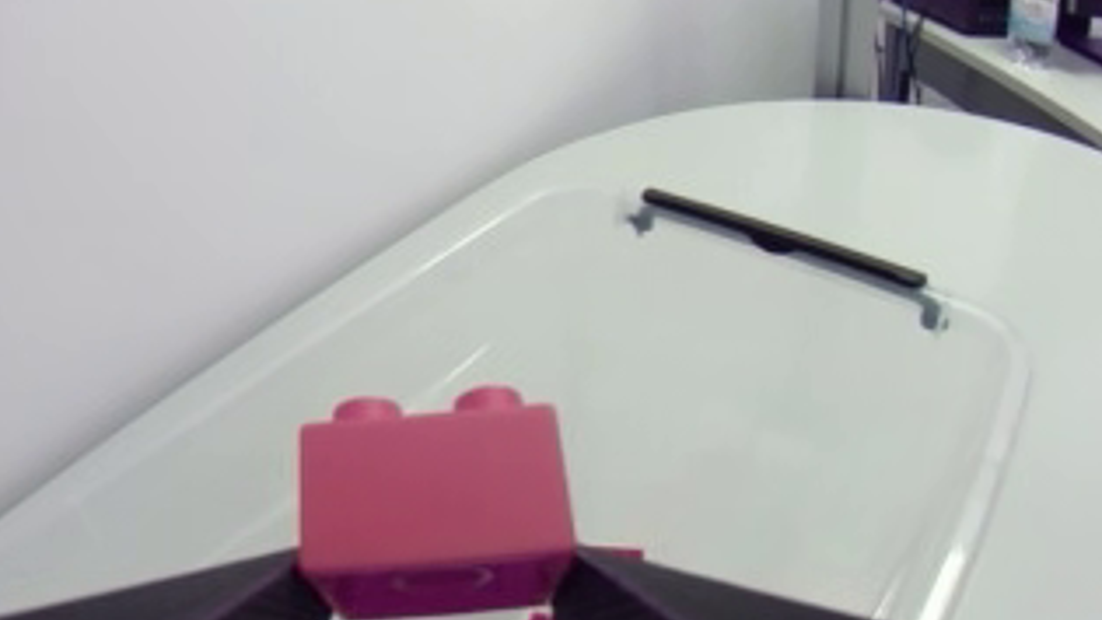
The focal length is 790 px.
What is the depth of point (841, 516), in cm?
26.2
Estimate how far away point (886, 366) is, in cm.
22.7
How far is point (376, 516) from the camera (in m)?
0.10
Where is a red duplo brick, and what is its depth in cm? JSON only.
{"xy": [435, 495], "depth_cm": 9.7}
